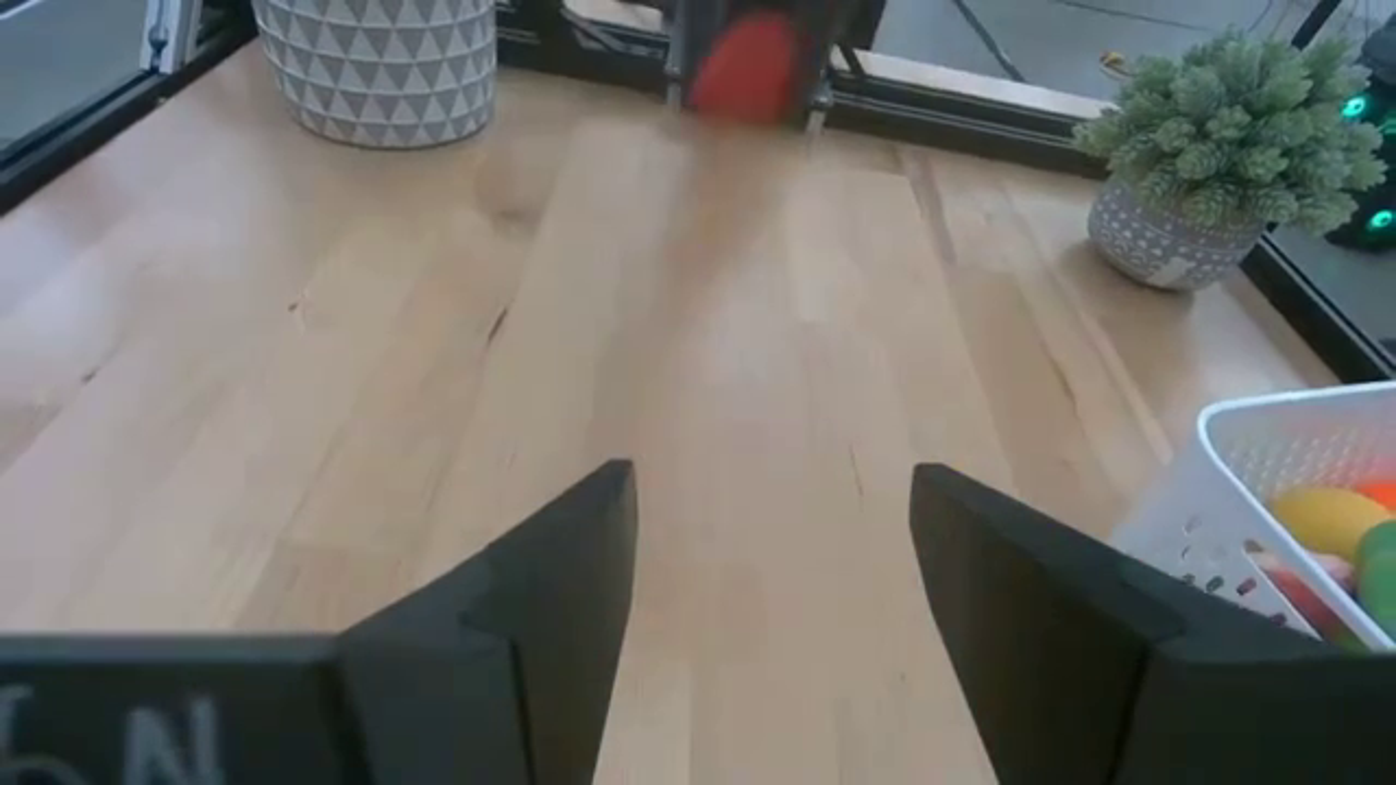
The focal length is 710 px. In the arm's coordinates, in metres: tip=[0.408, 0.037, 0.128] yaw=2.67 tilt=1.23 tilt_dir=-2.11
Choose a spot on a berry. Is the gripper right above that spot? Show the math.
Berry: at (747, 66)
Going straight down, the gripper lands: below the image
Offset right in the image ~ -0.004 m
Offset up in the image ~ 0.109 m
Image right, in the arm's axes = (cos(yaw), sin(yaw)) = (cos(2.67), sin(2.67)) = (-0.891, 0.454)
Image up, in the arm's axes = (-sin(yaw), cos(yaw)) = (-0.454, -0.891)
Move = offset right * image right + offset up * image up = -0.004 * (-0.891, 0.454) + 0.109 * (-0.454, -0.891) = (-0.046, -0.099) m
Target = tip + move = (0.408, 0.037) + (-0.046, -0.099) = (0.362, -0.062) m
Distance to move = sqrt((-0.046)**2 + (-0.099)**2) = 0.109 m
Lined up (within 0.02 m)? 0.109 >= 0.02, so no
